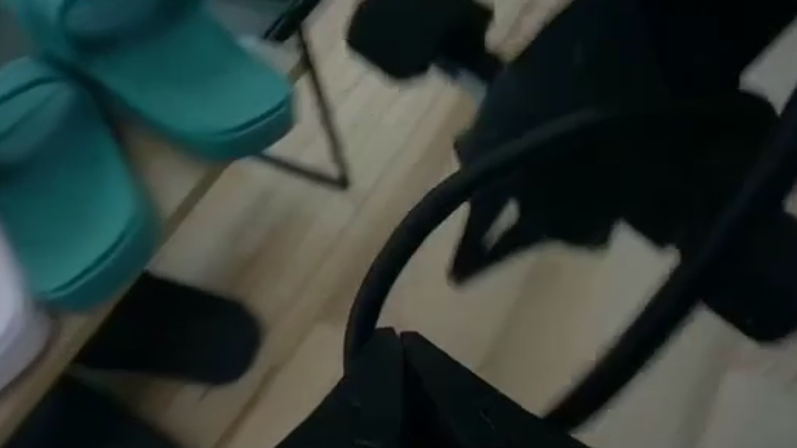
<question>quick check: the teal slides @ [59, 174] left or right of the tool tip</question>
<answer>left</answer>
<question>Estimate depth: the teal slides @ [59, 174]. Measure in mm. A rough figure will do.</question>
<answer>310</answer>
<question>in gripper frame, up/down to the teal slides @ [59, 174]? Measure in mm. A rough figure will do.</question>
<answer>up 7</answer>
